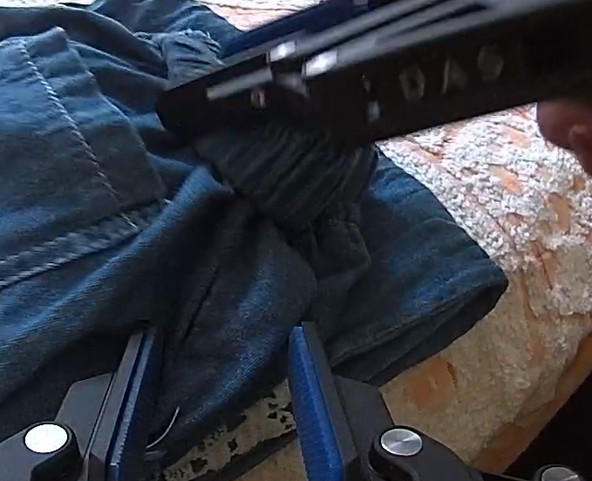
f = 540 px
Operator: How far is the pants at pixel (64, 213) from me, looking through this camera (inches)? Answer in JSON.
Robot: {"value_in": 5}
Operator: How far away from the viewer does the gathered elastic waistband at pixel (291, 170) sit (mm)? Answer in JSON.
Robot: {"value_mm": 143}
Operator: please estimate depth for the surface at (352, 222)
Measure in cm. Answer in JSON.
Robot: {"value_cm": 17}
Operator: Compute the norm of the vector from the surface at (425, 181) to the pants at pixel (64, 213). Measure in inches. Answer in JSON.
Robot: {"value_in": 6}
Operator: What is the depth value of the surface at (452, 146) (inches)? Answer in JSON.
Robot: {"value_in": 10}
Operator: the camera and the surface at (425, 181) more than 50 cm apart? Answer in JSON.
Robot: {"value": false}
